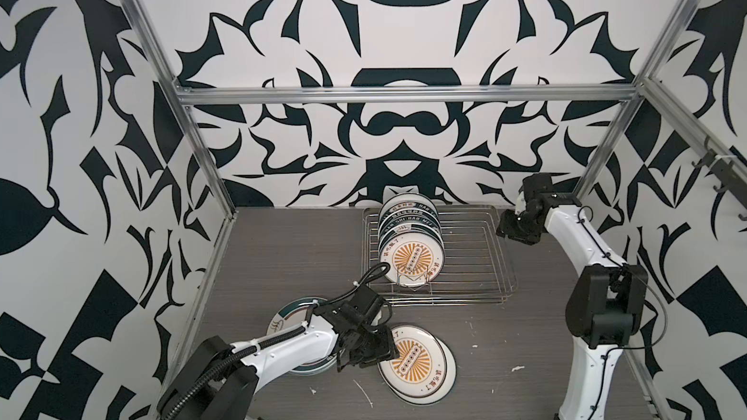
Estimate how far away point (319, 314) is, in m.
0.626
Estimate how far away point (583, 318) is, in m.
0.578
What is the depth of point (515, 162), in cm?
114.5
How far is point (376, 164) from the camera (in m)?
1.142
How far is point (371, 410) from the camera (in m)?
0.832
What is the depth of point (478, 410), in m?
0.827
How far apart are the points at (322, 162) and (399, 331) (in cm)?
57.5
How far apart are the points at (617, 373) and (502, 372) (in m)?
0.303
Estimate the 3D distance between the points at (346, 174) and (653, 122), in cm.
83.2
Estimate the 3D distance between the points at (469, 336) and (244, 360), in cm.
62.9
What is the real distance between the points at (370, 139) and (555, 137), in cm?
54.8
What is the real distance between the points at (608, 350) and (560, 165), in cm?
72.4
